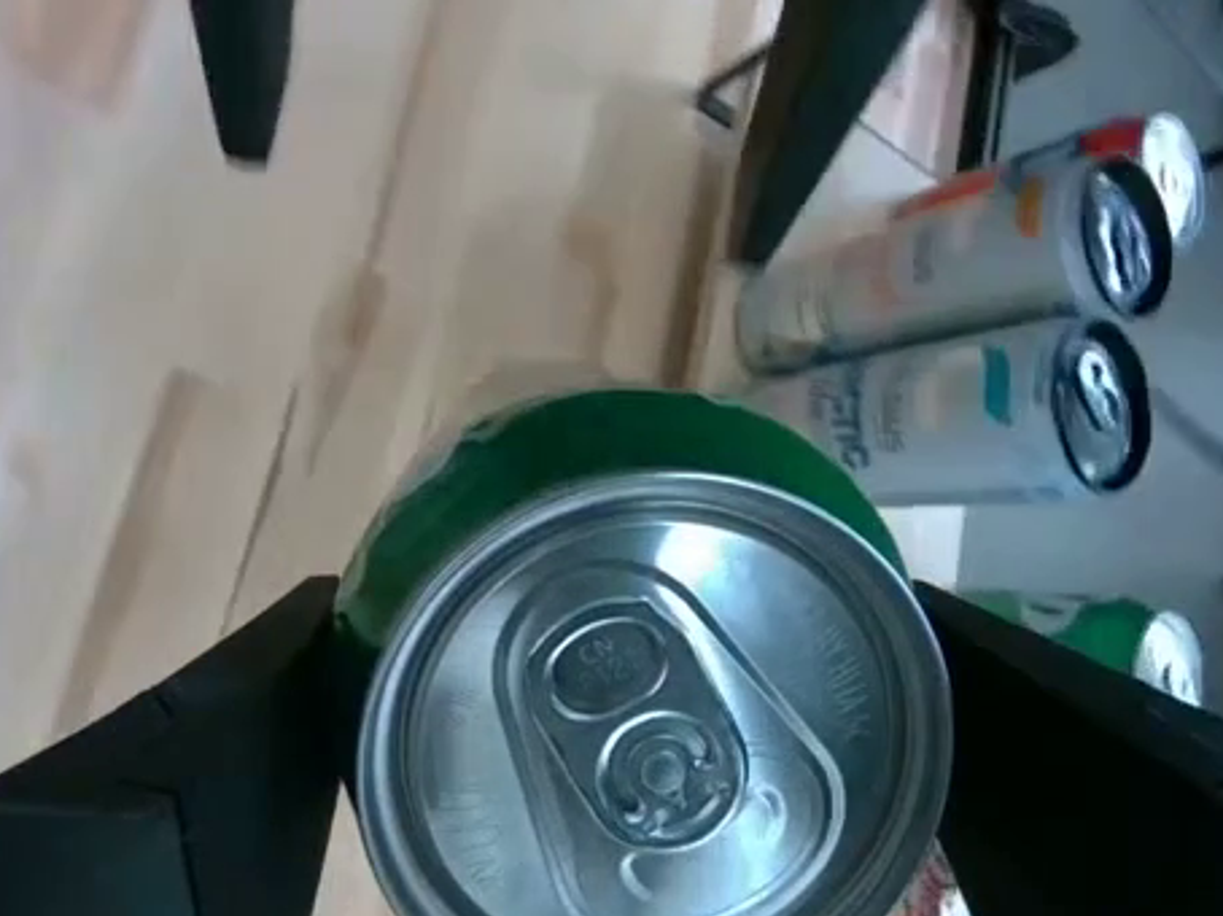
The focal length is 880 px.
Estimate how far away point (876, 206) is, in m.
0.46
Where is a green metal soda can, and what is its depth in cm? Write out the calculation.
Pixel: (655, 771)
Edge pixels: (373, 682), (944, 676)
Apparent size = sqrt((944 - 373)**2 + (682 - 676)**2) = 571 px
Actual size ~ 5.2 cm
Distance from the camera = focal length * actual size / apparent size = 880 * 5.2 / 571 = 8.0 cm
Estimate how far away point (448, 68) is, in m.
0.38
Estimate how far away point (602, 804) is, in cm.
7.9
